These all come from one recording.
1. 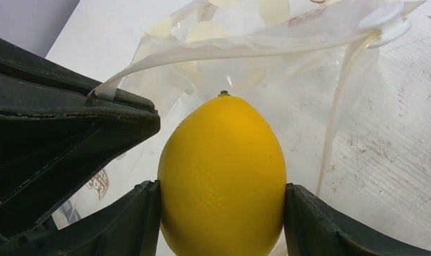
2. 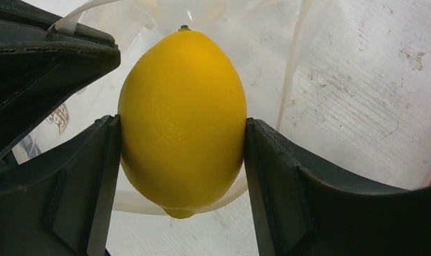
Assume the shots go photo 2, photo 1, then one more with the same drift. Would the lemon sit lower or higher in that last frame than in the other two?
lower
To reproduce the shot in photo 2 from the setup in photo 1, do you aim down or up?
down
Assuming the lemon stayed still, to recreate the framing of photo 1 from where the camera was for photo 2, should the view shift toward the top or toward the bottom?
toward the top
